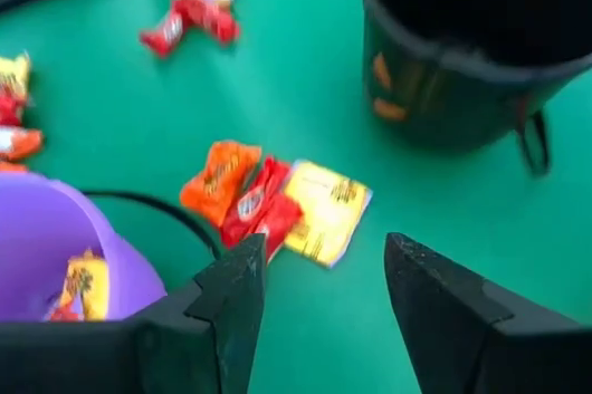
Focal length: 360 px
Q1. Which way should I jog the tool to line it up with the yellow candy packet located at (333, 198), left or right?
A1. right

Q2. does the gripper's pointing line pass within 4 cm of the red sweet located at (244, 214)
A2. Nope

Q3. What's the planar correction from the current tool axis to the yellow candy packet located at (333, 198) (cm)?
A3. right 2.7, then down 6.5

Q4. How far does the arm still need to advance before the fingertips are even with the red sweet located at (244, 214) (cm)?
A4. 18.8

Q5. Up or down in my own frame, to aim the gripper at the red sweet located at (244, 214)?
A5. down

